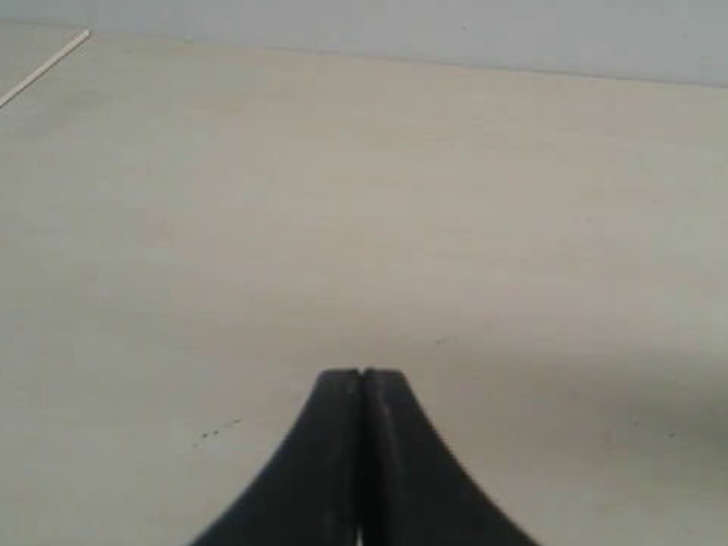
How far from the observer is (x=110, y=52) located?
65.4 cm

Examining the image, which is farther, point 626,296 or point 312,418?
point 626,296

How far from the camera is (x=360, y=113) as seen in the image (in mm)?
576

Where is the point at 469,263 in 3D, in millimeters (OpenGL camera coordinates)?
(61, 6, -432)

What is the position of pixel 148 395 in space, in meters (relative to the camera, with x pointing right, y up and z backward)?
(-0.100, -0.056, -0.348)

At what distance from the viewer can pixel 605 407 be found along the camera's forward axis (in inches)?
13.80

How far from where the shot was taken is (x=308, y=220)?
1.509ft

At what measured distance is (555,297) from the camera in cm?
41.0

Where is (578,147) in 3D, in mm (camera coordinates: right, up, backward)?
(157, 93, -543)

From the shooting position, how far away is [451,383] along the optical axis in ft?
1.177

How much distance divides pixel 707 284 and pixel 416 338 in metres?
0.174

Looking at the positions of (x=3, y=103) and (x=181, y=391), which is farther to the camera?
(x=3, y=103)

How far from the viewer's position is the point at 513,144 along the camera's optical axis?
1.786 feet

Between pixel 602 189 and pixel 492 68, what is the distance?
201mm

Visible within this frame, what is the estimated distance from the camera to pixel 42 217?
455 mm

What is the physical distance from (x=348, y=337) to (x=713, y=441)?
173 millimetres

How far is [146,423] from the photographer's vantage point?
0.336m

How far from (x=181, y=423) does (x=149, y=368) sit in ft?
0.126

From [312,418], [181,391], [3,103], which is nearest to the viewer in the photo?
[312,418]

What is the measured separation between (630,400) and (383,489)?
0.298 metres

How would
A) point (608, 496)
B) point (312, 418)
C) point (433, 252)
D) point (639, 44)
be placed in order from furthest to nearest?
point (639, 44) > point (433, 252) > point (608, 496) > point (312, 418)

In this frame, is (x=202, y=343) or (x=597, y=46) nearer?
(x=202, y=343)

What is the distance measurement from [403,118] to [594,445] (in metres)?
0.316
